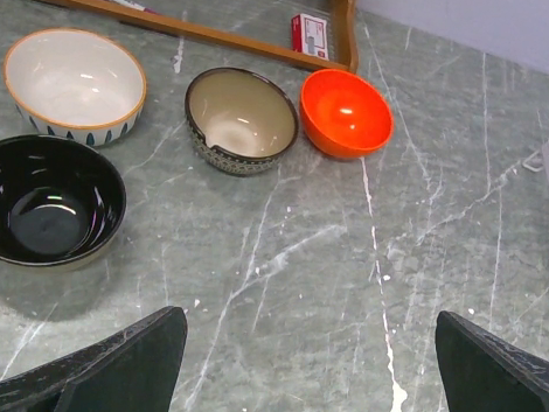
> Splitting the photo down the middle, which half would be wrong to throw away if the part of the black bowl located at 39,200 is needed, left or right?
left
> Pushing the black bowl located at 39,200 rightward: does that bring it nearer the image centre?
yes
